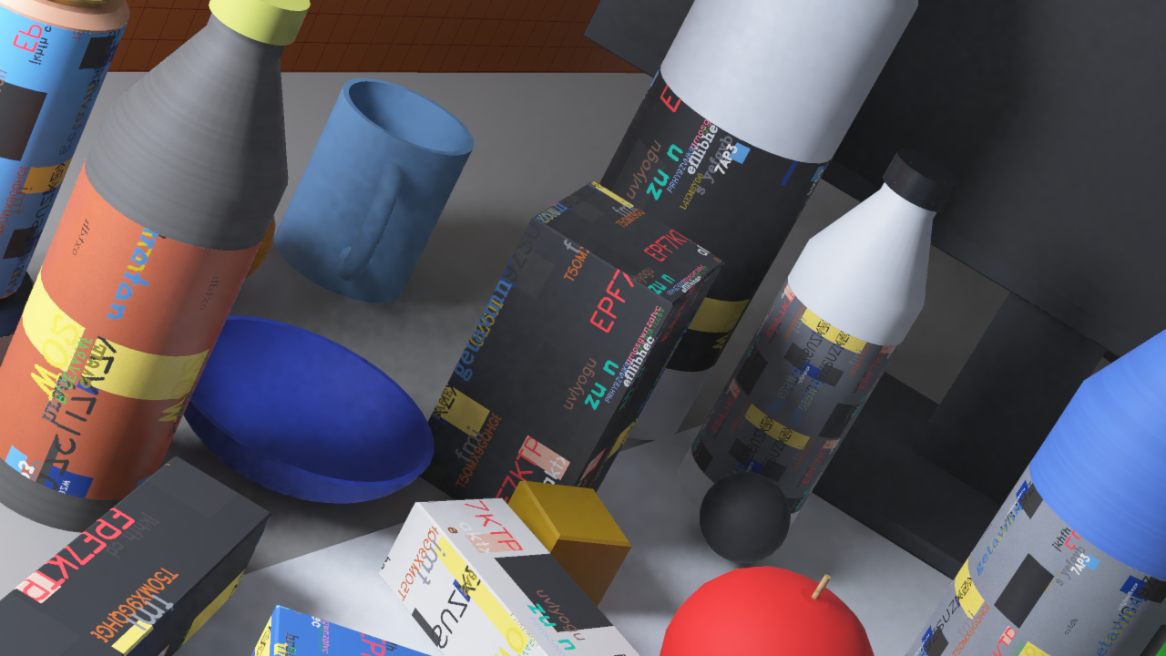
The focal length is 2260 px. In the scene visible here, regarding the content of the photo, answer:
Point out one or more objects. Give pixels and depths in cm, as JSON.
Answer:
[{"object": "ball", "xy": [744, 517], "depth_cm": 96.7}, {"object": "bottle", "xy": [146, 268], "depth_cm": 74.3}]

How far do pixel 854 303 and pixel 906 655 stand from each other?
0.563 ft

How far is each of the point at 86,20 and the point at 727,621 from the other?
31.0cm

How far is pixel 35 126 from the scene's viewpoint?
78.1 centimetres

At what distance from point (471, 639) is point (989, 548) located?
192mm

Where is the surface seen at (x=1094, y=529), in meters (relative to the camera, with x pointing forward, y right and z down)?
(0.790, 0.179, 0.071)

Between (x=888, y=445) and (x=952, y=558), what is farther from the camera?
(x=888, y=445)

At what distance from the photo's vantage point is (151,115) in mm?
733

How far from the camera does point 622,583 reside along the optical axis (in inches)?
36.68

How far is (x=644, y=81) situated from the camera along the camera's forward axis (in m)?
1.509

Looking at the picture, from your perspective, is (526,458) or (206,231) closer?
(206,231)

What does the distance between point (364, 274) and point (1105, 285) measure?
0.358 m

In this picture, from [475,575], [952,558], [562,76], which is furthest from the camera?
[562,76]

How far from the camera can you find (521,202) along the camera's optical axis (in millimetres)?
1232

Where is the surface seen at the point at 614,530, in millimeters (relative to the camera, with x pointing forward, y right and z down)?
(889, 12, 80)

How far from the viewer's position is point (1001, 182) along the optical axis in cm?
109.5

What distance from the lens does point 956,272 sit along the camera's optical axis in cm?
146.5

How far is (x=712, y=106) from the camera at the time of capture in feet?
3.214
